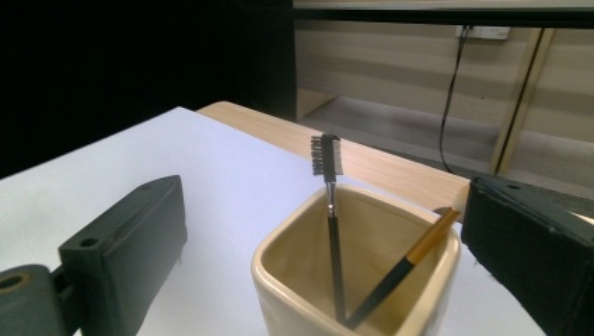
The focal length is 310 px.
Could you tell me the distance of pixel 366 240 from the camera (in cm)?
19.4

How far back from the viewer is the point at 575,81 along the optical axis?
1.04 meters

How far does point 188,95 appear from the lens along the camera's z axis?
1340mm

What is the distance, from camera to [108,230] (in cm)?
6.1

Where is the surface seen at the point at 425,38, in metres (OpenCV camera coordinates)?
(0.537, -0.537, 1.263)

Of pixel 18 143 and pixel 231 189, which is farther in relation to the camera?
pixel 18 143

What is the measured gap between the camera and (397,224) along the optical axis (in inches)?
6.85

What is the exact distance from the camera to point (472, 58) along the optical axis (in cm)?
119.0

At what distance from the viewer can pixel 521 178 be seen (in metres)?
1.35

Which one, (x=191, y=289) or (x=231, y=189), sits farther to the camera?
(x=231, y=189)

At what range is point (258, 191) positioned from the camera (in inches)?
14.65

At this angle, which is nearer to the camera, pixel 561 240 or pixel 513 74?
pixel 561 240

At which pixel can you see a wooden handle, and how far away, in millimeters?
(420,248), 149 millimeters

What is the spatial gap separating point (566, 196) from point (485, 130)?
0.45 metres

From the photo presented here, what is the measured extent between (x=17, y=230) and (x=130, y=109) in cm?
87.1

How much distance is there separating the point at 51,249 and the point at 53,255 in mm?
12

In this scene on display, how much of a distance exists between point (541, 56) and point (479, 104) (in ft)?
0.84

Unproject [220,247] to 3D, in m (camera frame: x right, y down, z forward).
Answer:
(-0.076, 0.080, 0.304)
